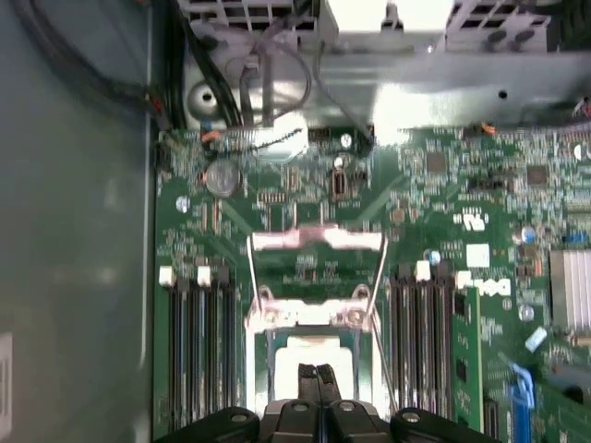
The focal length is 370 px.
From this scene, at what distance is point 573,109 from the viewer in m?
0.225

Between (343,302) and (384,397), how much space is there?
5.7 centimetres

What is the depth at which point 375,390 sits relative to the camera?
0.662 ft

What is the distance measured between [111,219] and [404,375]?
0.565 ft

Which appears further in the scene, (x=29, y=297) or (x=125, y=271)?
(x=125, y=271)

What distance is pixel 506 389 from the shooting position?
203mm

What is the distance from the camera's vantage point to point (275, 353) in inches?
7.79

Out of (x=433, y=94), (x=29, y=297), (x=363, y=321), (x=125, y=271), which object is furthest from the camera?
(x=433, y=94)

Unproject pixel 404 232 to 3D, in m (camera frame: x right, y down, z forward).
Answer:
(0.062, 0.004, 0.208)

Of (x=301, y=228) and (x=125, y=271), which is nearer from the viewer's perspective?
(x=125, y=271)

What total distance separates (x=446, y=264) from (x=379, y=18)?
0.397 feet

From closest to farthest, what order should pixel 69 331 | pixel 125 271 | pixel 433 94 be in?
pixel 69 331 → pixel 125 271 → pixel 433 94

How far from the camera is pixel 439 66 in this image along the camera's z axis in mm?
228

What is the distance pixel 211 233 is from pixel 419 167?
0.126 meters

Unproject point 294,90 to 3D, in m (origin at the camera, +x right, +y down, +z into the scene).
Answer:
(-0.001, -0.085, 0.229)

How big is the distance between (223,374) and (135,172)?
120 millimetres

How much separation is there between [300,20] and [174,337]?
0.192m

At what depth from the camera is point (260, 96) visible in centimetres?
23.2

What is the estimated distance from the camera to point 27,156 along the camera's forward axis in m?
0.115

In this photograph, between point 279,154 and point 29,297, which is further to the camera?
point 279,154

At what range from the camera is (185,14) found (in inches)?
8.11

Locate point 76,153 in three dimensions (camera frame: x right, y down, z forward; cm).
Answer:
(-8.6, -2.8, 14.1)

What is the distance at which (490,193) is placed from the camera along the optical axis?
0.208m
